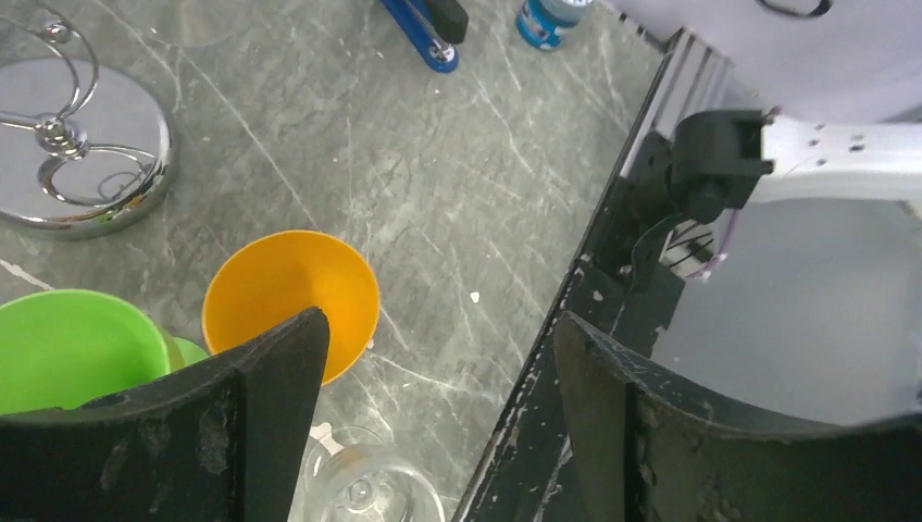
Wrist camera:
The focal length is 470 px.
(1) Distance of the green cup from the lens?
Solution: 0.248 meters
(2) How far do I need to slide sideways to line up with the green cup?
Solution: 0.194 meters left
